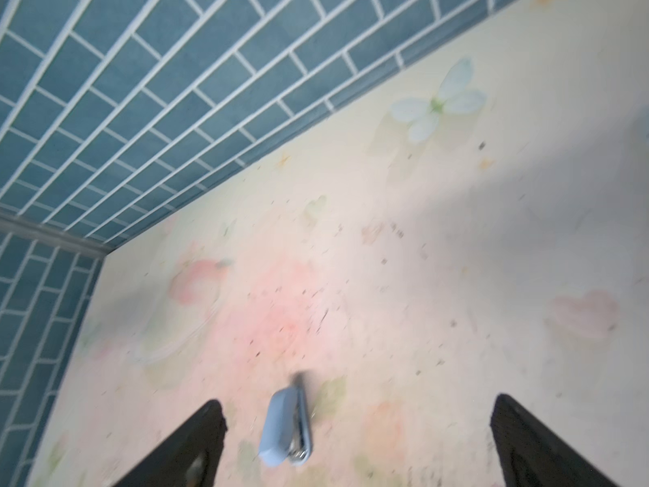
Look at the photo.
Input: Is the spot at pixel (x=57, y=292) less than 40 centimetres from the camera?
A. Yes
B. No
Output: B
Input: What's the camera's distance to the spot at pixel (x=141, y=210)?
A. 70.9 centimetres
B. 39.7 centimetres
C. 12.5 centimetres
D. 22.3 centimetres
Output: A
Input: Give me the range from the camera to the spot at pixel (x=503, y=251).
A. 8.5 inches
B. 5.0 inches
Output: A
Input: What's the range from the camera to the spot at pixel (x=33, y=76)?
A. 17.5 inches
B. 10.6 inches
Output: A
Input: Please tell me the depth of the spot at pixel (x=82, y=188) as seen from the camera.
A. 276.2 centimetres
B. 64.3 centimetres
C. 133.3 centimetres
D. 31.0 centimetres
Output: B
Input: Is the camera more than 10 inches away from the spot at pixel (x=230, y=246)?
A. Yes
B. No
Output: A
